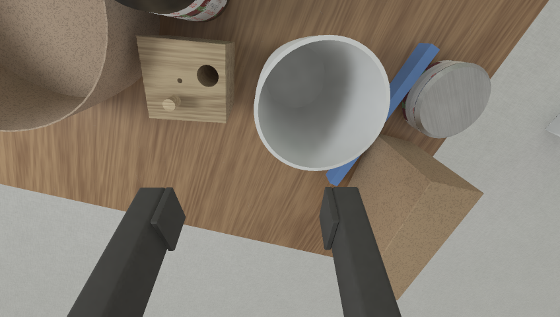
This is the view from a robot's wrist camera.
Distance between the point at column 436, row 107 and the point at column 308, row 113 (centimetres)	14.3
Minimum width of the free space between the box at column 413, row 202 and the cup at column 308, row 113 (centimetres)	8.4
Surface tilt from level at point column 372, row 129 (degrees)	89
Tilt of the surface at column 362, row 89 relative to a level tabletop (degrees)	88
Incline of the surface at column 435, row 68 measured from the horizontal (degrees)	90
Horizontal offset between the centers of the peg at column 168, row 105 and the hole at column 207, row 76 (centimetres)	3.6
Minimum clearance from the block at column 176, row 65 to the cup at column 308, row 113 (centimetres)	2.7
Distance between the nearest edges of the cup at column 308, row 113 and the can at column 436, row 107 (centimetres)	9.5
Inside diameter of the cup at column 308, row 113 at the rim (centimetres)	8.1
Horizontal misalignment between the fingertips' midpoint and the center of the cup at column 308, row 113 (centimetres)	4.5
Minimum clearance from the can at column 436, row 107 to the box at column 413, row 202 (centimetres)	1.9
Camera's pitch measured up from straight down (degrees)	28
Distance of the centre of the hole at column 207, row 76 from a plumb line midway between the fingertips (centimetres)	4.7
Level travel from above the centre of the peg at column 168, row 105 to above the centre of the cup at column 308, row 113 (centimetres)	11.2
